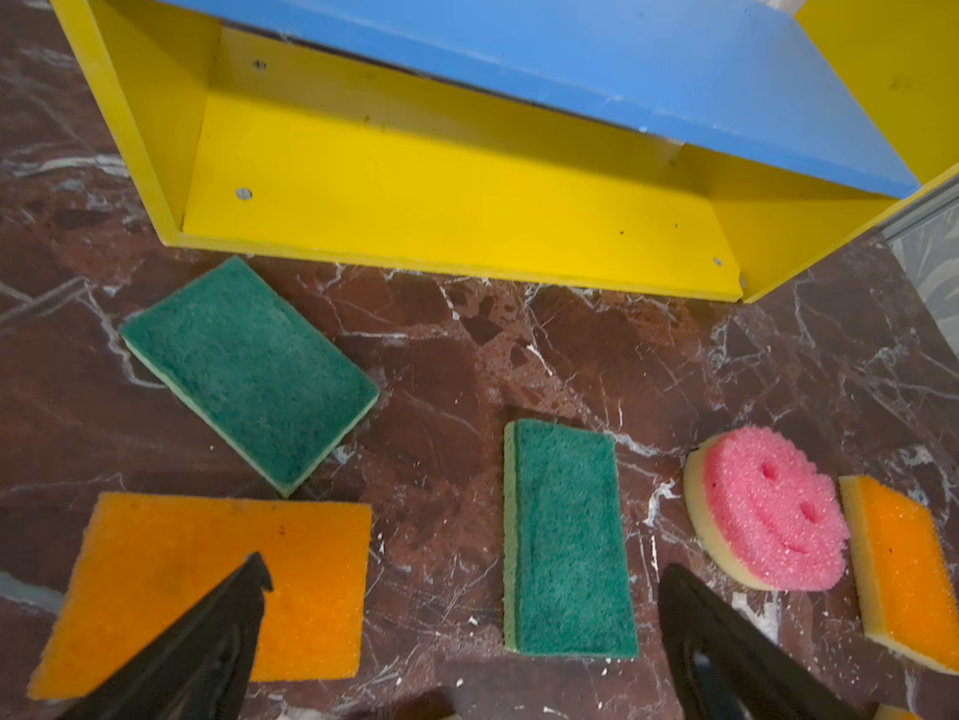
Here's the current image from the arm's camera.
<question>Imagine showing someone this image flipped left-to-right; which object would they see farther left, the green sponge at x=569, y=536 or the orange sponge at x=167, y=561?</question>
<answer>The green sponge</answer>
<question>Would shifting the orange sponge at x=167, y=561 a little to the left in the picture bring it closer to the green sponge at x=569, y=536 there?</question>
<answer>No</answer>
